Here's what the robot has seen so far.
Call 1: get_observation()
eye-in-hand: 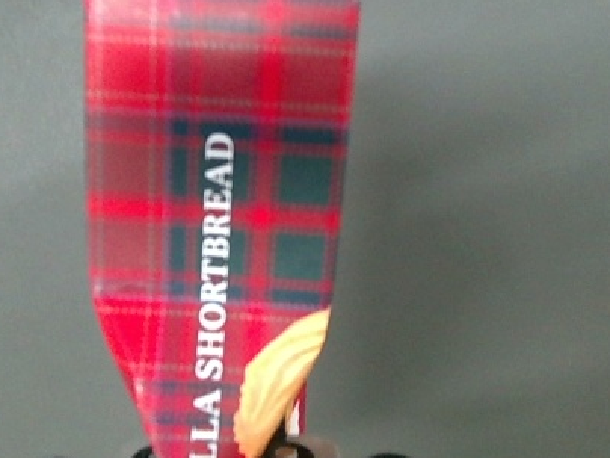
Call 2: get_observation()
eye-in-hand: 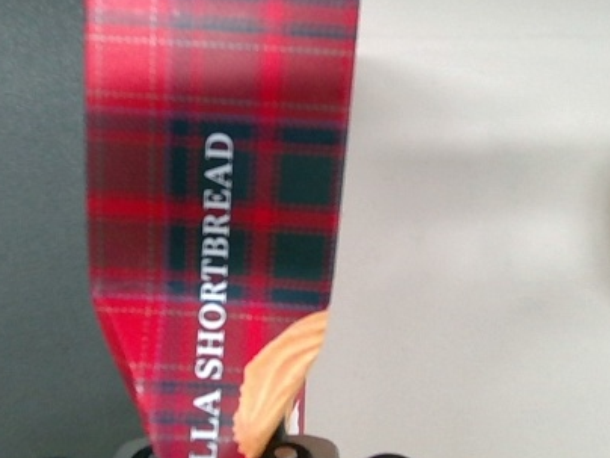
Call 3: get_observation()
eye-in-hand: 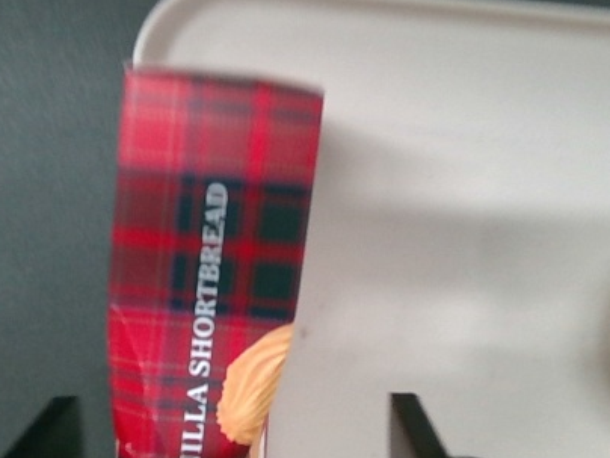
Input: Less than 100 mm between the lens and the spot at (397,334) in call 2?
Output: no
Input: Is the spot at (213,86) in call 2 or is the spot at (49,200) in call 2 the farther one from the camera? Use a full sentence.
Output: Of the spot at (213,86) in call 2 and the spot at (49,200) in call 2, the more remote from the camera is the spot at (49,200) in call 2.
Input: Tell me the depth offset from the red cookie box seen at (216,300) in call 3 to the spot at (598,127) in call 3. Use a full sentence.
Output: The range offset of the spot at (598,127) in call 3 beyond the red cookie box seen at (216,300) in call 3 is 123 mm.
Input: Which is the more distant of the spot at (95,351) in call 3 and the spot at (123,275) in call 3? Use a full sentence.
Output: Of the spot at (95,351) in call 3 and the spot at (123,275) in call 3, the camera is farther from the spot at (95,351) in call 3.
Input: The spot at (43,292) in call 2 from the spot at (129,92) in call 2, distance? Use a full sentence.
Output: The spot at (43,292) in call 2 and the spot at (129,92) in call 2 sit about 184 mm from each other.
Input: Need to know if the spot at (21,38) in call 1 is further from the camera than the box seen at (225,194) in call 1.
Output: yes
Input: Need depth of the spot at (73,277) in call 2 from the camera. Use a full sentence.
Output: The range from the camera to the spot at (73,277) in call 2 is 239 mm.
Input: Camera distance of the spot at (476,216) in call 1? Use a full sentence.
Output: From the lens, the spot at (476,216) in call 1 is about 356 mm away.
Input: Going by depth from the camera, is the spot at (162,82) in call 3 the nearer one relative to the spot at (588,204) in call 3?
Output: yes
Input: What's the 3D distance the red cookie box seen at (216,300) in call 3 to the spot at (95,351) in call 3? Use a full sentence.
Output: distance from the red cookie box seen at (216,300) in call 3 to the spot at (95,351) in call 3 is roughly 134 mm
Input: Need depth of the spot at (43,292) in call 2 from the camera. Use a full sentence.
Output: Seen from the camera, the spot at (43,292) in call 2 lies at a depth of 238 mm.
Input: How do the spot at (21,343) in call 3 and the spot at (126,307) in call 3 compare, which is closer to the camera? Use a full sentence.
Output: In the depth comparison of the spot at (21,343) in call 3 and the spot at (126,307) in call 3, the closer one is the spot at (126,307) in call 3.
